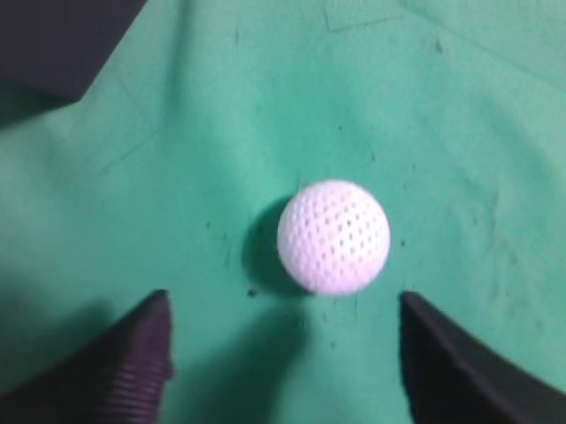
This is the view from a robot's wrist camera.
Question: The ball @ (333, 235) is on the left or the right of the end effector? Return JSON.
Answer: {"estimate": "right"}

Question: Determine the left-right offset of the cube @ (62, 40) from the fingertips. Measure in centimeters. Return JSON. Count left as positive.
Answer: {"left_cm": 7.0}

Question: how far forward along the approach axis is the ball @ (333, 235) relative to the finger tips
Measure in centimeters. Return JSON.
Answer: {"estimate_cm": 2.5}

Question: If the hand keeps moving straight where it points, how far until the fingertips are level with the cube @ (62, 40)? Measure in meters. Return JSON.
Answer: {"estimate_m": 0.054}

